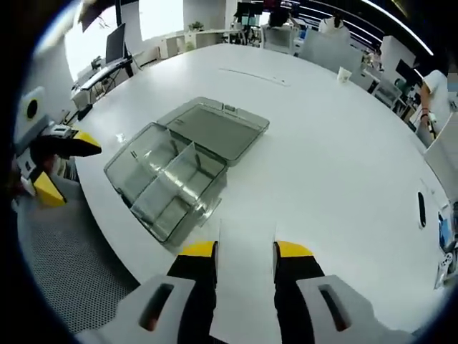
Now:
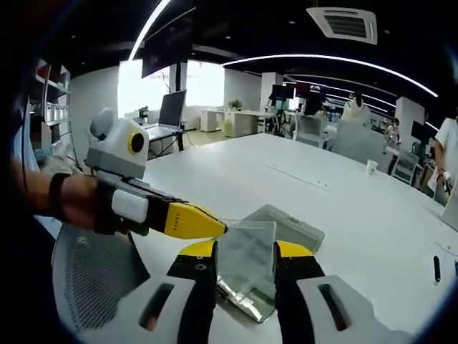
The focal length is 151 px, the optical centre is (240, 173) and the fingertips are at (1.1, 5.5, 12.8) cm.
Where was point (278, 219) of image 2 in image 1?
[210, 111]
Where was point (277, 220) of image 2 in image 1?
[209, 111]
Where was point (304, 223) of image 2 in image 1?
[242, 111]
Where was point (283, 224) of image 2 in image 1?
[215, 115]
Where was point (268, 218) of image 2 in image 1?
[199, 111]
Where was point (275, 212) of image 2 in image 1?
[208, 103]
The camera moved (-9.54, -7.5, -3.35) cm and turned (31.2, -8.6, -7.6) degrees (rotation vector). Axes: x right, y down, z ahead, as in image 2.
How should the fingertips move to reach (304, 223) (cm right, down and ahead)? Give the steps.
Same point in image 1: (242, 111)
Lens distortion: too large to triangulate
Depth by eye ≈ 31.2 cm
Right of the camera ≈ 14.6 cm
Down from the camera ≈ 11.5 cm
Offset = (right, down, depth) - fingertips = (14.6, 11.5, 31.2) - (1.1, 5.5, 12.8) = (13.5, 6.0, 18.4) cm
Would closing now pinch that exact spot? no
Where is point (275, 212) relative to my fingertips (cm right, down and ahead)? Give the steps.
Same point in image 1: (208, 103)
Lens distortion: too large to triangulate
Depth by eye ≈ 35.3 cm
Right of the camera ≈ 8.5 cm
Down from the camera ≈ 9.4 cm
Offset = (right, down, depth) - fingertips = (8.5, 9.4, 35.3) - (1.1, 5.5, 12.8) = (7.4, 3.9, 22.5) cm
Would closing now pinch that exact spot? no
